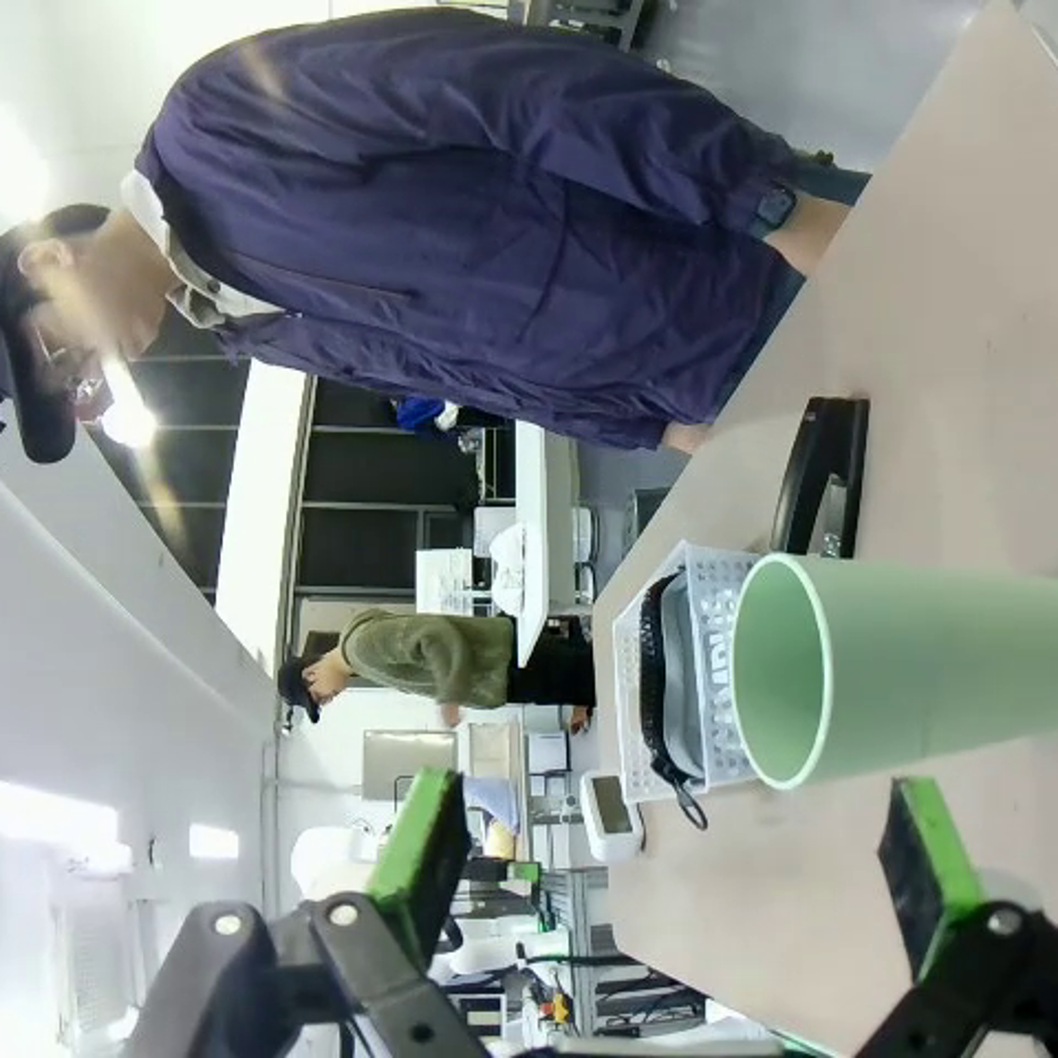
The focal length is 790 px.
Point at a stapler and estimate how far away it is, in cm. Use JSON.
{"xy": [821, 479], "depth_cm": 51.8}
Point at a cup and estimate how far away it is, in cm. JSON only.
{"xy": [926, 671], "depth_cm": 25.7}
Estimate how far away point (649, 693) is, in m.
0.682
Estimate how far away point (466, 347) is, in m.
0.737
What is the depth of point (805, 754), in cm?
30.2
